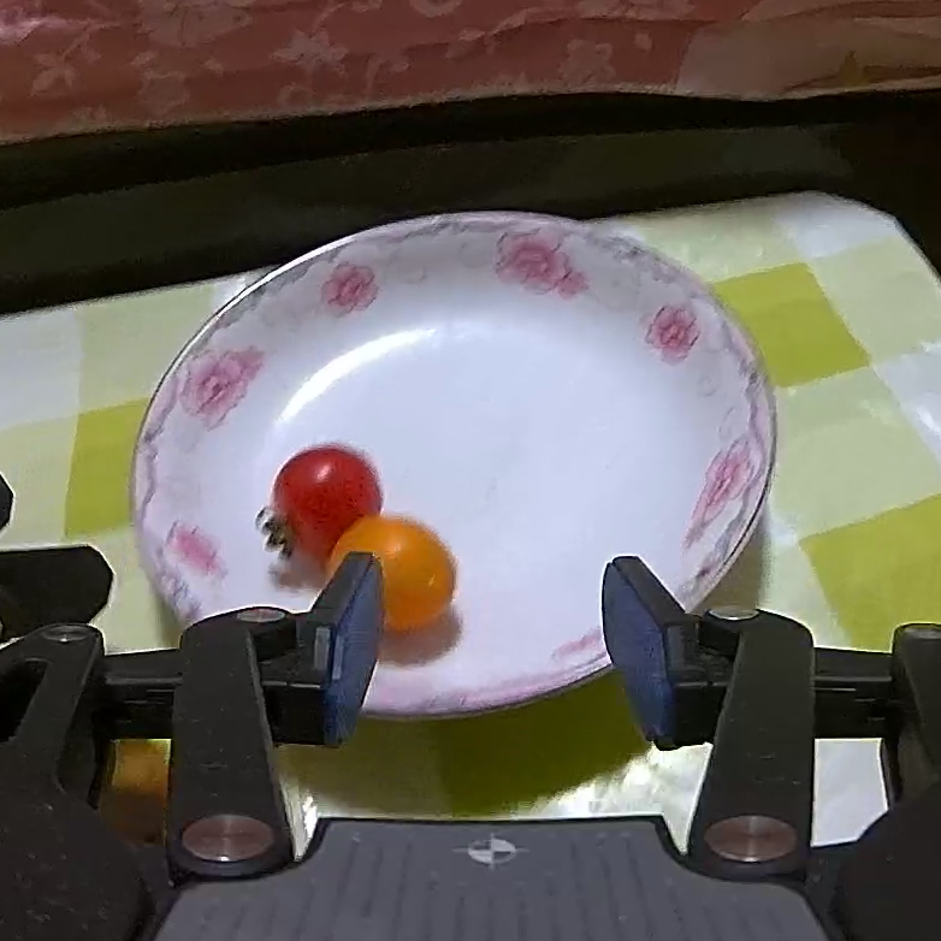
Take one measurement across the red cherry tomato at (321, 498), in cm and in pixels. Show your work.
Real size ≈ 2.9 cm
Opposite edges: (286, 533), (363, 457)
Size in pixels = sqrt((363 - 286)^2 + (533 - 457)^2) = 108 px
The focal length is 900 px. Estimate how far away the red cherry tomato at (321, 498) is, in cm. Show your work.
Distance from the camera = focal length * real size / size in pixels = 900 * 2.9 / 108 = 24.2 cm
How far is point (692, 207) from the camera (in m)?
0.35
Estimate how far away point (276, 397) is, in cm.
28.7
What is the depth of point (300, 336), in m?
0.30
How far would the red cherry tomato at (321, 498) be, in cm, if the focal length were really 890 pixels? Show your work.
Distance from the camera = focal length * real size / size in pixels = 890 * 2.9 / 108 = 23.9 cm
